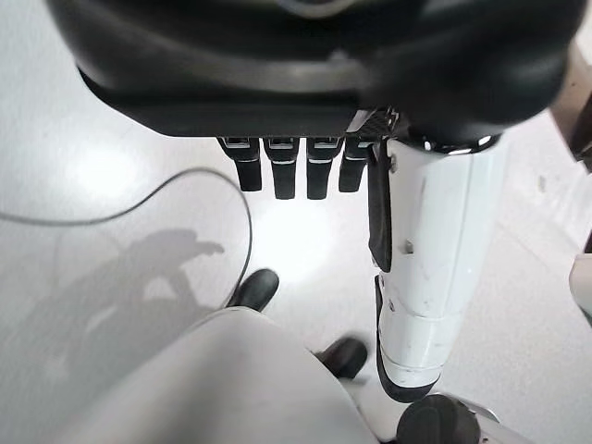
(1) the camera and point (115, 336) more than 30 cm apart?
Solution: Yes
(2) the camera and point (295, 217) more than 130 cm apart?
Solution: No
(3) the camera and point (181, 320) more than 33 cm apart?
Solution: Yes
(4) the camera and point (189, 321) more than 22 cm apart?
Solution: Yes
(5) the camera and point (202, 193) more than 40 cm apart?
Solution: Yes
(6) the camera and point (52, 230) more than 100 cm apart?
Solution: No
